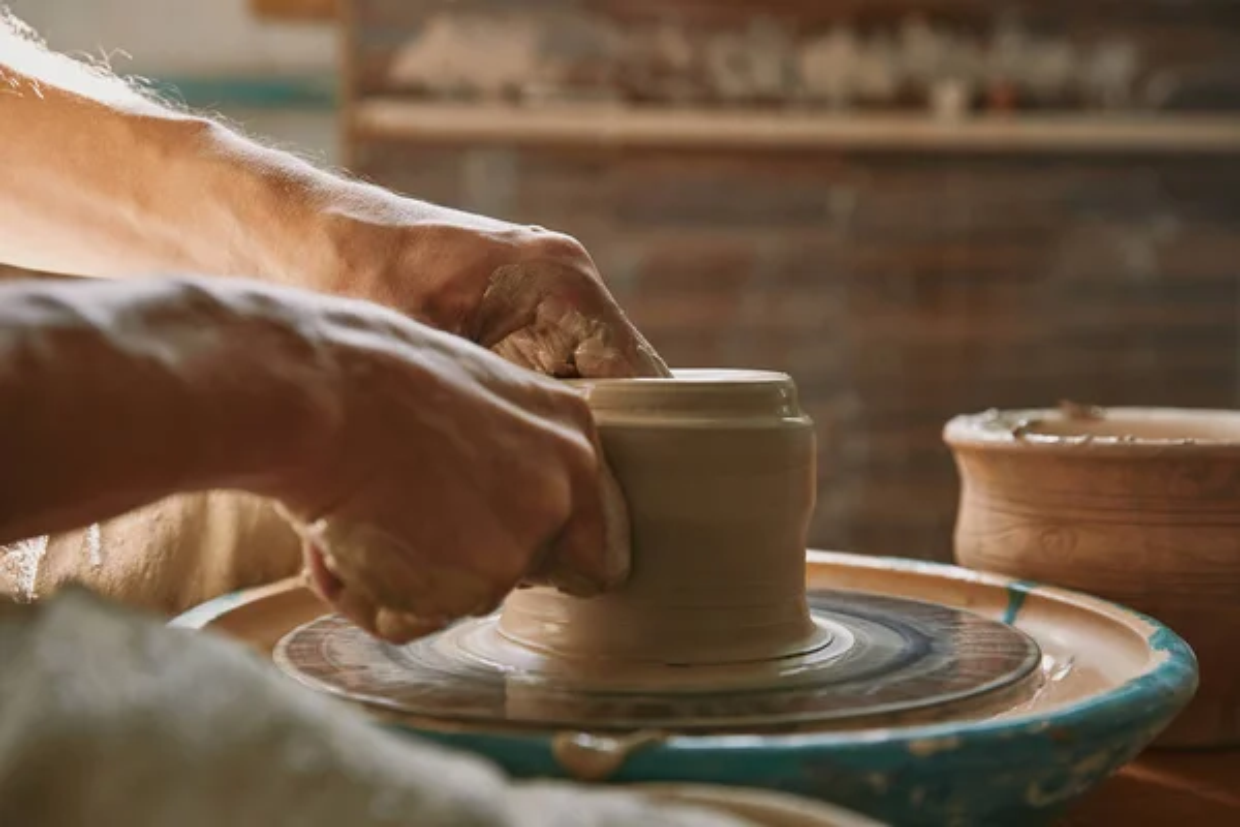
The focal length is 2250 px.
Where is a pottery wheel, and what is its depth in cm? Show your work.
Location: (683, 697)
Edges: (286, 672), (1036, 666)
Size in the image = sqrt((1036 - 286)^2 + (672 - 666)^2) = 750 px
Physical size ≈ 29.5 cm
Depth = focal length * physical size / size in the image = 2250 * 29.5 / 750 = 88.5 cm
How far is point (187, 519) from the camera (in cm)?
115.8
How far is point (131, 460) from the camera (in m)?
0.736
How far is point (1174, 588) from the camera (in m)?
1.027
